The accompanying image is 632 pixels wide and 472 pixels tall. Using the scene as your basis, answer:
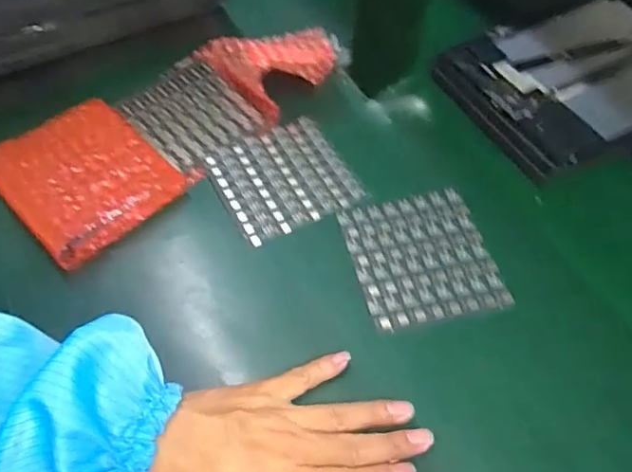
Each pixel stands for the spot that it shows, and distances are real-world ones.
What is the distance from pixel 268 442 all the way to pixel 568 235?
267 mm

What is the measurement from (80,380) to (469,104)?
1.199 ft

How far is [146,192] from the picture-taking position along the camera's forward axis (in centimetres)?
39.0

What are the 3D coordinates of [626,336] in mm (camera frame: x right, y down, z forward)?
(201, 67, 372)

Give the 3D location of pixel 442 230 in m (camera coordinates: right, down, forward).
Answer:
(0.091, -0.003, 0.405)

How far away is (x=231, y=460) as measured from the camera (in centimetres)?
27.1

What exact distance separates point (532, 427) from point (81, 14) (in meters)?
0.443

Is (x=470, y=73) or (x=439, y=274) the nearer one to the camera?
(x=439, y=274)

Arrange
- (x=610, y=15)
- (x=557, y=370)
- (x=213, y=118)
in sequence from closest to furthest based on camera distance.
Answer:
(x=557, y=370)
(x=213, y=118)
(x=610, y=15)

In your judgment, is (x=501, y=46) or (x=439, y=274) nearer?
(x=439, y=274)

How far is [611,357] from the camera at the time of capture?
36.5cm

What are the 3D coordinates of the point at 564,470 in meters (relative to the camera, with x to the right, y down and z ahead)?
(0.141, 0.135, 0.318)

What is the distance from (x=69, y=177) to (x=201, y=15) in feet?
0.627

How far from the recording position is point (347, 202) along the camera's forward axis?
0.420 m

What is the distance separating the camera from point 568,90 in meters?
0.463

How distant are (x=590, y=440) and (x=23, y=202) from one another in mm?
407

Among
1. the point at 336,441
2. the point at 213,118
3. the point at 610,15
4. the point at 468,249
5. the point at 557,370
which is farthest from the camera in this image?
the point at 610,15

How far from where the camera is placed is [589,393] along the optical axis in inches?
13.73

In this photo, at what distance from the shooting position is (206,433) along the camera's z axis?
27.8 cm

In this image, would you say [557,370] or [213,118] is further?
[213,118]

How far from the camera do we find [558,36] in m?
0.501

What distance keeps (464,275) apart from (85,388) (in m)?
0.257

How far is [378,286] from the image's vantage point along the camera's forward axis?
37.8cm
